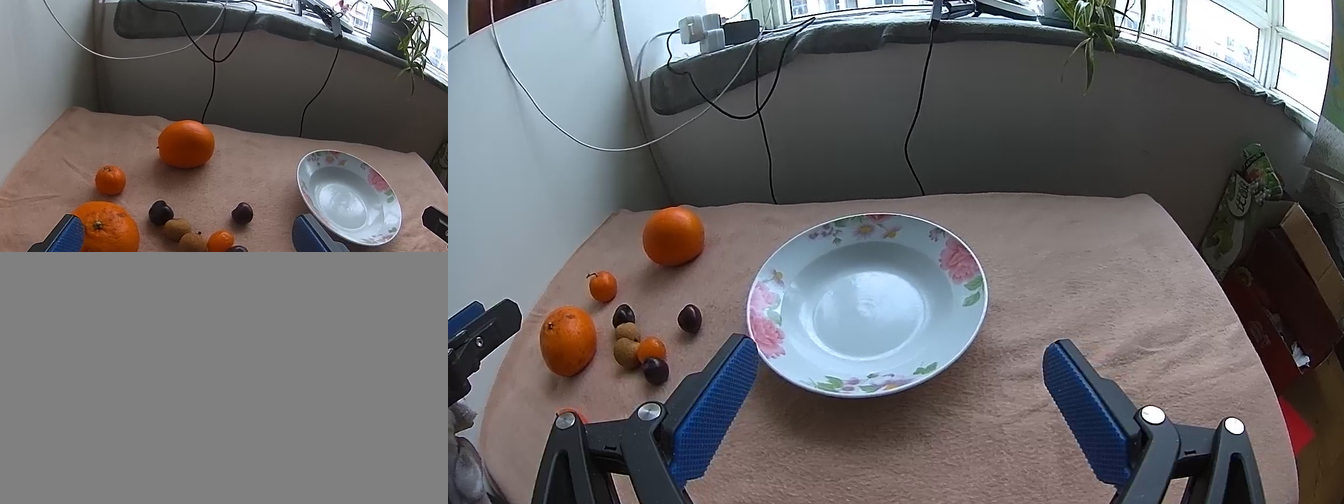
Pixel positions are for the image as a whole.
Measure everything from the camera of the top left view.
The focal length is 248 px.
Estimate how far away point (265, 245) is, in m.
0.25
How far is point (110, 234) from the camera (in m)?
0.19
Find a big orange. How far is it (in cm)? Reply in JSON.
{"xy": [186, 143], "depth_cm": 31.1}
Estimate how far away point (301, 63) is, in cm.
47.7
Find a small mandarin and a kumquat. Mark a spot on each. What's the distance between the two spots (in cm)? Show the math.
Small mandarin: pixel (110, 179), depth ≈ 27.4 cm
Kumquat: pixel (220, 242), depth ≈ 23.0 cm
Offset in the image plane ≈ 13.3 cm
Depth offset = 27.4 - 23.0 = 4.4 cm
Straight-line distance = sqrt(offset in the image plane^2 + depth offset^2) = sqrt(13.3^2 + 4.4^2) = 14.0 cm
